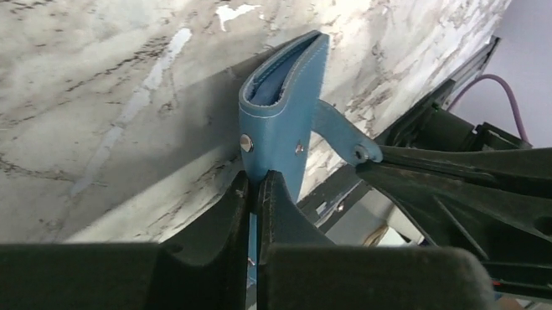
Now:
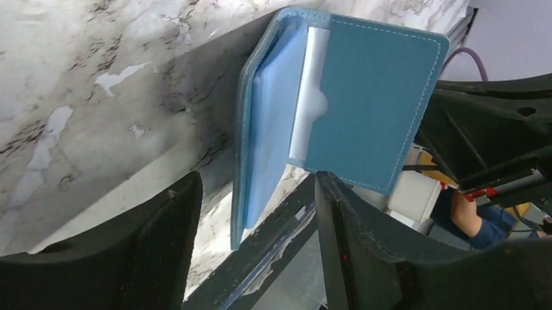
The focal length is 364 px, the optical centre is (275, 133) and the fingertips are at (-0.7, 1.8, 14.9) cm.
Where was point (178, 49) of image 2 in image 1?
[283, 0]
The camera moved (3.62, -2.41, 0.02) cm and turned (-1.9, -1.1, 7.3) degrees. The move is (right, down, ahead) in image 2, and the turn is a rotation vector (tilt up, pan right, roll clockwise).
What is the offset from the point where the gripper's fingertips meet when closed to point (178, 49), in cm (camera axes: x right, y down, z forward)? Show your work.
Match in image 1: (283, 0)
Lens distortion: small
Corrected for the turn = (283, 0) rotated by (1.9, 1.1, -7.3) degrees = (272, -14)
Disparity in x = 272 - 178 = 94 px
Pixels from centre = 272 - 275 = -3 px
Depth = (focal length * move right - pixels from centre * move ahead) / disparity = (364 * 3.62 - (-3) * 0.02) / 94 = (1317.68 - (-0.06)) / 94 = 1317.74 / 94 = 14.0 cm
Right of the camera = (x - centre x) * depth / focal length = (178 - 275) * 14.0 / 364 = -3.7 cm
Down from the camera = (y - centre y) * depth / focal length = (49 - 133) * 14.0 / 364 = -3.2 cm
From the fingertips = (right, down, depth) - fingertips = (-3.7, -3.2, 14.0) - (-0.7, 1.8, 14.9) = (-3.0, -5.0, -0.9) cm
Between the fingers? no
